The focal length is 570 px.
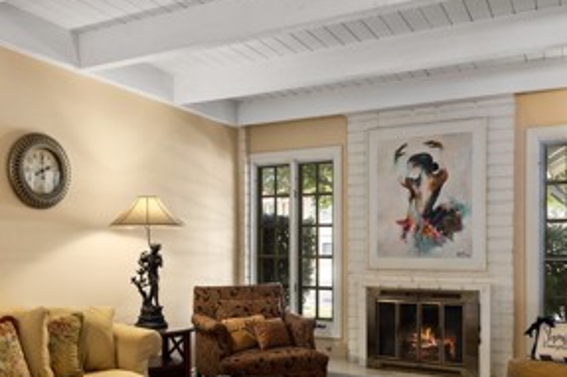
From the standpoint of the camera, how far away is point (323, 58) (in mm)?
4662

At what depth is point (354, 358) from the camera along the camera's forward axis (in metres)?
5.42

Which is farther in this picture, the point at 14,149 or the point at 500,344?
the point at 500,344

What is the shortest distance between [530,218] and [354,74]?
198 cm

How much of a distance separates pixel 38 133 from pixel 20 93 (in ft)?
0.90

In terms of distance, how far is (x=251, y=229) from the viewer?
617 cm

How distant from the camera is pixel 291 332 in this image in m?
4.76

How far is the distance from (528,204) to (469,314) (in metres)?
1.07

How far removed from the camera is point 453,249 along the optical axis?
5.16 metres

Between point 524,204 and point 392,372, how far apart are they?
73.7 inches

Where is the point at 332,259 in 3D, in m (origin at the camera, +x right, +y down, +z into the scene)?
(0.49, 0.74, 5.79)

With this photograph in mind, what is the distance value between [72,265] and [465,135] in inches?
139

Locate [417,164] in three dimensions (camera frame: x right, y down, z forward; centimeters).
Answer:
(123, -19, 539)

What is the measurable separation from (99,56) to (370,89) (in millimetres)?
2502

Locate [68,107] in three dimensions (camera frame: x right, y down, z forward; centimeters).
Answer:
(-157, -57, 415)

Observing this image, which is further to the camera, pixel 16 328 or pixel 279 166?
pixel 279 166

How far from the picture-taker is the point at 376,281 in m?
5.37

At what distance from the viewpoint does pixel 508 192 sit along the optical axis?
5.04m

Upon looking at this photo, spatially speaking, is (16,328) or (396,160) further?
(396,160)

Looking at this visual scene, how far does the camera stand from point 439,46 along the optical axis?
13.8 feet

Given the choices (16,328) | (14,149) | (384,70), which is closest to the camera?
(16,328)

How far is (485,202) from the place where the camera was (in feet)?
16.7

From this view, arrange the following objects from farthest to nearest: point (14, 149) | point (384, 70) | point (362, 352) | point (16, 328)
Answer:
point (362, 352)
point (384, 70)
point (14, 149)
point (16, 328)
